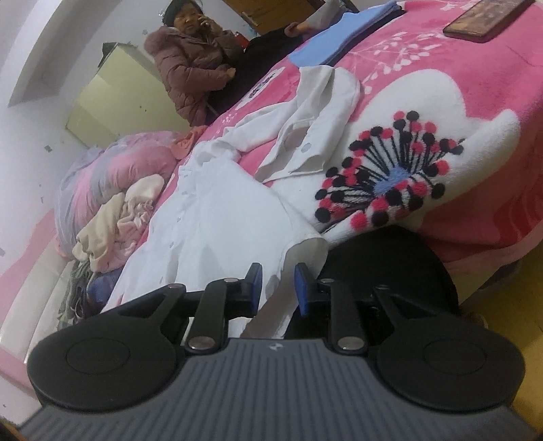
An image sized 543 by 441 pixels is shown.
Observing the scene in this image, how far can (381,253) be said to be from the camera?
0.472 feet

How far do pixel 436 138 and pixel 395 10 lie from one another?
1.353 feet

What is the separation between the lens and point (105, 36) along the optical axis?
5.935 feet

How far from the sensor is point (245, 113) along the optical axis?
2.205 feet

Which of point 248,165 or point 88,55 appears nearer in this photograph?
point 248,165

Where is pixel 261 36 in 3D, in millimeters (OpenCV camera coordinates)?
(-73, -857, 1032)

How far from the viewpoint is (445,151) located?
15.2cm

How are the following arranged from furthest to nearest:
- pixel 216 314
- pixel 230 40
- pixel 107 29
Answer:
pixel 107 29, pixel 230 40, pixel 216 314

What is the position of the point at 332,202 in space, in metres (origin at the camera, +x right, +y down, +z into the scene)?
(0.039, -0.007, 0.177)

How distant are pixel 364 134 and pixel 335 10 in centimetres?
107.6

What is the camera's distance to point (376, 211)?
0.147 m

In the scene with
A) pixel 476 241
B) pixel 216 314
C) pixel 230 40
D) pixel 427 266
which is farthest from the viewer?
pixel 230 40

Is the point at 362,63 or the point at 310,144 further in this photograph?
the point at 362,63

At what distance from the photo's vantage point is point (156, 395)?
1.46 inches

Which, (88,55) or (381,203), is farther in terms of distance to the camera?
(88,55)

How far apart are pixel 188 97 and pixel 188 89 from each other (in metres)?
0.065

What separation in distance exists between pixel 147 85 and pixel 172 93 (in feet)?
4.165

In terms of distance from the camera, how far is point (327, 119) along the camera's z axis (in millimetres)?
228

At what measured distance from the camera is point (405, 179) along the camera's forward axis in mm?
146

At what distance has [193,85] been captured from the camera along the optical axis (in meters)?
0.970

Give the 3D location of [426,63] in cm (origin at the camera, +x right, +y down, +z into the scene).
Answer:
(14.7, -14.5, 18.6)

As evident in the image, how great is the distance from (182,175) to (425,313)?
715 millimetres

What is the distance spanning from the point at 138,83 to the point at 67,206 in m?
1.510
